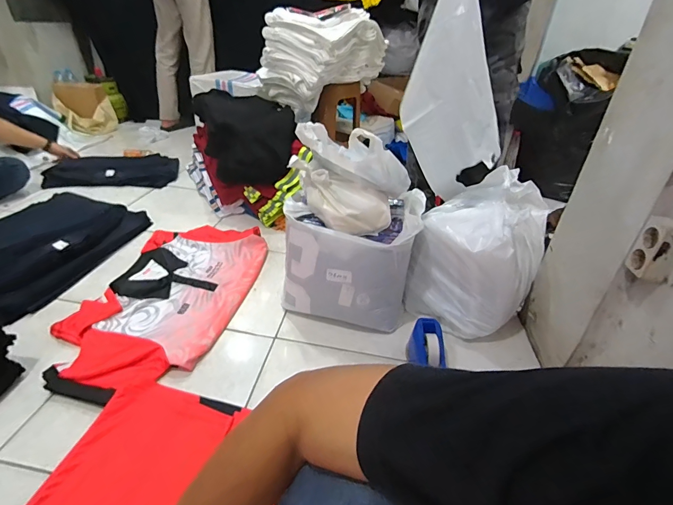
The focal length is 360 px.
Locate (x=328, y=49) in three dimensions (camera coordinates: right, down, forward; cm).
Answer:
(-3.1, -81.7, 145.3)

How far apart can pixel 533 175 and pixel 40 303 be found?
2.259 metres

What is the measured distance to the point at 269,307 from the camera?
3.380 feet

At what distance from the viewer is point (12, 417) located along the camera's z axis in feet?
2.290

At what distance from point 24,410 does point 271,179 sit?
0.927 meters

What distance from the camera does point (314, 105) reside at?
1.645m

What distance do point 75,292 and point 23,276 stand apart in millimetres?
131

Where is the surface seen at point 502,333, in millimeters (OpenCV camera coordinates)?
(466, 229, 1014)

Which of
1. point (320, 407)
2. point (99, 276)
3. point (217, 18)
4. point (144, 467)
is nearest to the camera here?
point (320, 407)

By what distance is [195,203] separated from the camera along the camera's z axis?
149.4 centimetres

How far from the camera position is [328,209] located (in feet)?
2.832

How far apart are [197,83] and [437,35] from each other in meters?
1.300

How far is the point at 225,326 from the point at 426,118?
846 millimetres

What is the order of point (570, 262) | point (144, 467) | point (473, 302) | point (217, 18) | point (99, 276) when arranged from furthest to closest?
1. point (217, 18)
2. point (99, 276)
3. point (473, 302)
4. point (570, 262)
5. point (144, 467)

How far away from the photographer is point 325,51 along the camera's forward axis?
1.453 meters

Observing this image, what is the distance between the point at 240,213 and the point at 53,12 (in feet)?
6.080

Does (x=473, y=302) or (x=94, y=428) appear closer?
(x=94, y=428)

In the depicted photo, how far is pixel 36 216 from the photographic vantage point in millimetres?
1120

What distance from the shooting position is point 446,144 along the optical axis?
1.137 meters

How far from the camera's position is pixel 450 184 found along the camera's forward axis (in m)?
1.187

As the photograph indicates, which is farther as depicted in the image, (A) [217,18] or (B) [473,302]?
(A) [217,18]

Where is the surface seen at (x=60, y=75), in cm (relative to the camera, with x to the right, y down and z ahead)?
(-168.7, -108.6, 220.8)
